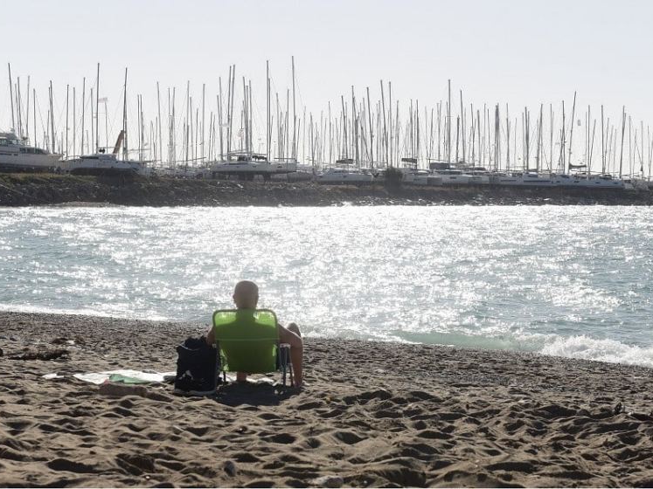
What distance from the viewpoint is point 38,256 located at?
116 feet

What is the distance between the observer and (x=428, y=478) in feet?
17.8

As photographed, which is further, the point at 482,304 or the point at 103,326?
the point at 482,304

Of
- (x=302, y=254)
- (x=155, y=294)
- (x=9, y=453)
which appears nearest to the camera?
(x=9, y=453)

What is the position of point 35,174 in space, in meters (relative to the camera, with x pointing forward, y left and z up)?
(75.50, 24.07, 5.82)

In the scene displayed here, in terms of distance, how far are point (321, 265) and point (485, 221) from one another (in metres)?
38.3

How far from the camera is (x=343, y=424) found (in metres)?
6.72

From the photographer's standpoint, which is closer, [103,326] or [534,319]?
[103,326]

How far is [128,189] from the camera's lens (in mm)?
77048

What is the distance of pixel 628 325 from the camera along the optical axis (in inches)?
820

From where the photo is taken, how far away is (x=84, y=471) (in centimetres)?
521

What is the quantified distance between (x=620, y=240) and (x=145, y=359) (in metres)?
44.7

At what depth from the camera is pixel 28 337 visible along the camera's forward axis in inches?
524

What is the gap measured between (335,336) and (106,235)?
3184 centimetres

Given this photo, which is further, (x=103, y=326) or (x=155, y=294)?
(x=155, y=294)

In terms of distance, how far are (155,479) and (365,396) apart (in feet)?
9.97

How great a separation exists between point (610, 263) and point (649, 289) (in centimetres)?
1078

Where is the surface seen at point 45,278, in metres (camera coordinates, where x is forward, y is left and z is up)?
(28.12, 8.67, -1.06)

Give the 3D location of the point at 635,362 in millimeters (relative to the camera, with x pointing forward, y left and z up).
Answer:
(14879, -5063, -1943)

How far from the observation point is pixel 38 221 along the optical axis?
5446cm

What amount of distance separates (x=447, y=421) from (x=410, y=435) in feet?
2.38

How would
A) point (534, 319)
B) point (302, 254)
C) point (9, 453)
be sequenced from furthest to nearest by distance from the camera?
point (302, 254)
point (534, 319)
point (9, 453)

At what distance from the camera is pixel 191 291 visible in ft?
86.2
